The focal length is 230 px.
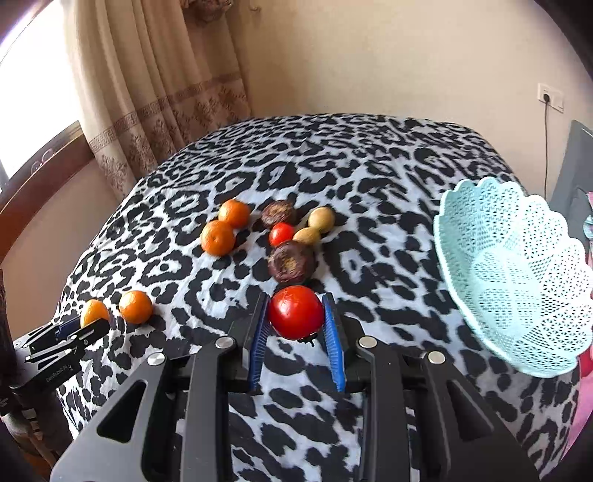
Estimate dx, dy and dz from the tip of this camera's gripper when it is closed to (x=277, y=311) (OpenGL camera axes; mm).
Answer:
(-9, 3, 21)

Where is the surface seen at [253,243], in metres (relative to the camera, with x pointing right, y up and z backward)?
(-0.045, -0.001, -0.256)

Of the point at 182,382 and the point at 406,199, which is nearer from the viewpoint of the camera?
the point at 182,382

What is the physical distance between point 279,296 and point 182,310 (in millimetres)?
149

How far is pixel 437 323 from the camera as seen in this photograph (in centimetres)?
15.4

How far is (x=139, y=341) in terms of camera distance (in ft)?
0.607

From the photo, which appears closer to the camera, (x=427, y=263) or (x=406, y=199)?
(x=427, y=263)

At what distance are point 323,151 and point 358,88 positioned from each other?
72.2 centimetres

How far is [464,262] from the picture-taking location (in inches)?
7.03

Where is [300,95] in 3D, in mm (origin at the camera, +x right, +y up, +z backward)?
(33, 719, -940)

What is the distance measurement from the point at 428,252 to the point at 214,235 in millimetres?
223

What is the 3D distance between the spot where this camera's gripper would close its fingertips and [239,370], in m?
0.066

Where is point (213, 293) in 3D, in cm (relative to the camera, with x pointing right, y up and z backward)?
(-8.1, -5.1, -21.8)

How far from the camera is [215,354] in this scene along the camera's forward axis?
0.068m

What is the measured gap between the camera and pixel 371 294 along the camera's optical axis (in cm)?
18.8

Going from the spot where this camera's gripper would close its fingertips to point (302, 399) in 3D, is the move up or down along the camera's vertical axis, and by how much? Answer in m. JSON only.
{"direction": "down", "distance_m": 0.077}

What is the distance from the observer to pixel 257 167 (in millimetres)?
357

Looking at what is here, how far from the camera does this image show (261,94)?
1.011 metres

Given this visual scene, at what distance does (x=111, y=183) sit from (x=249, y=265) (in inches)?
28.07

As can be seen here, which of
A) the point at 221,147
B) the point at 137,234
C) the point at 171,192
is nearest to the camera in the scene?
the point at 137,234

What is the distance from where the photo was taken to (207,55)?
0.774 m

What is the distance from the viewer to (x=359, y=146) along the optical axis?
359 millimetres

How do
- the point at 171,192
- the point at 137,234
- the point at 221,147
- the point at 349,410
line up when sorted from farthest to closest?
the point at 221,147, the point at 171,192, the point at 137,234, the point at 349,410

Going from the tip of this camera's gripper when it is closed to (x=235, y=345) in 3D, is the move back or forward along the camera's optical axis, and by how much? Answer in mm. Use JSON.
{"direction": "back", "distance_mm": 54}

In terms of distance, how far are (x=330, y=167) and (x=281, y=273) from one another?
0.644 feet

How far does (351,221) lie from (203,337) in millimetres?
194
